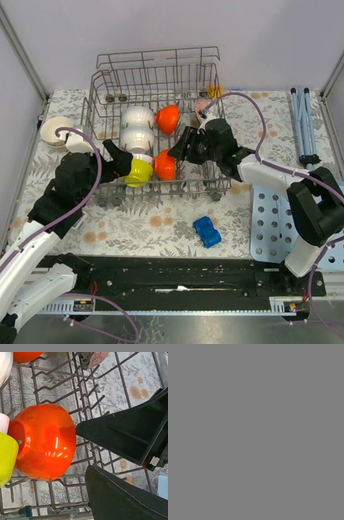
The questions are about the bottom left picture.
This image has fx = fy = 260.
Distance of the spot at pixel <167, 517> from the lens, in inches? 3.2 in
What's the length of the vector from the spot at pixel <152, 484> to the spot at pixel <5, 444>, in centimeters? 43.9 cm
